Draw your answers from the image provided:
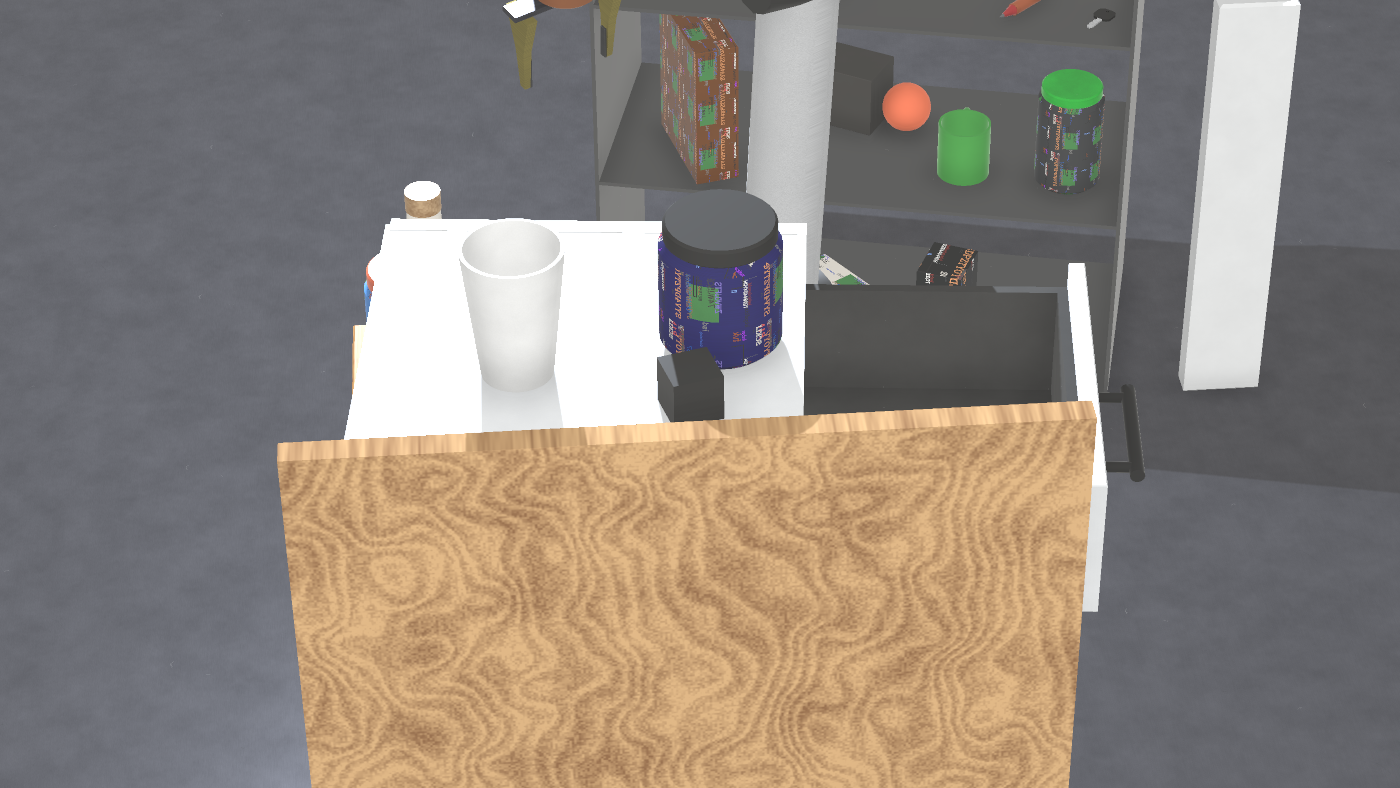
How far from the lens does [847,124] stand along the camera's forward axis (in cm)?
464.2

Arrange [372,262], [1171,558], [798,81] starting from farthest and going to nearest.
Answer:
[1171,558], [372,262], [798,81]

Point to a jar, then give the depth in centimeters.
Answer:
(721,277), 233.4 centimeters

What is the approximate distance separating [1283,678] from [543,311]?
6.695ft

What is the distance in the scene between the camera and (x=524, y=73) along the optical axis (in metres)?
3.258

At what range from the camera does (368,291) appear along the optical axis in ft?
9.852

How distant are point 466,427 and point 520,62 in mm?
979

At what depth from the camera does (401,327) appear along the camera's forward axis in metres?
2.433

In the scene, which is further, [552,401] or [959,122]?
[959,122]

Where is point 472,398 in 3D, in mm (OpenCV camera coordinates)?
(-160, 3, 2363)

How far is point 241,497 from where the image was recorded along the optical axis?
4.454m

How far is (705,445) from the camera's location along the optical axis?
222.2 centimetres

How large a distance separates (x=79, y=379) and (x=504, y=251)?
7.925 ft

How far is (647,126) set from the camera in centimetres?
465.9

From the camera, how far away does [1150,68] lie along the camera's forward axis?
17.412 feet

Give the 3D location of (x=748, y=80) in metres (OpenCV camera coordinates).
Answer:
(0.069, -0.443, 4.755)

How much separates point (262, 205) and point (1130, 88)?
139.5 centimetres

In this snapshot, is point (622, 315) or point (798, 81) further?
point (798, 81)
